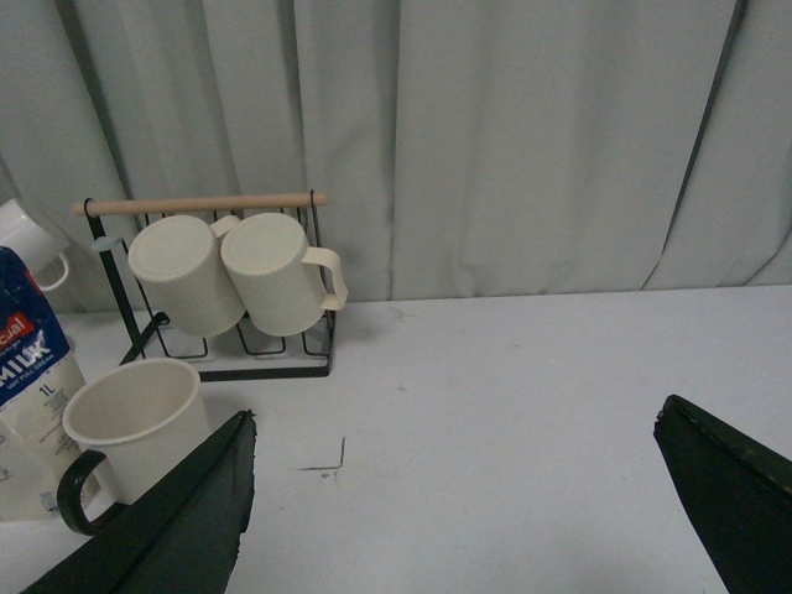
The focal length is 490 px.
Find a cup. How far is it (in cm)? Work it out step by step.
Location: (175, 254)
Edge pixels: (181, 216), (189, 333)
Apparent span = sqrt((189 - 181)**2 + (333 - 216)**2) = 117 px
Actual span ~ 10.7 cm
Depth = focal length * actual span / apparent span = 490 * 10.7 / 117 = 44.8 cm
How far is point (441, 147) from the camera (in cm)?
50.5
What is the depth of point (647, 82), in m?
0.483
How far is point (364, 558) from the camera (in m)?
0.343
